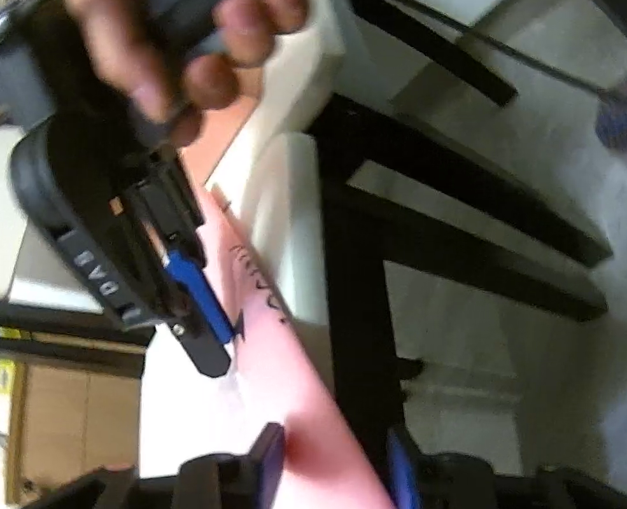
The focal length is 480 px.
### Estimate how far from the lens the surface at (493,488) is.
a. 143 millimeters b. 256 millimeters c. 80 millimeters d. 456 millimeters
c. 80 millimeters

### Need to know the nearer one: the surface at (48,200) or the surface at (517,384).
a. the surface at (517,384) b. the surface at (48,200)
b. the surface at (48,200)

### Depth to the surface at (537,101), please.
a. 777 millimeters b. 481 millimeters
a. 777 millimeters

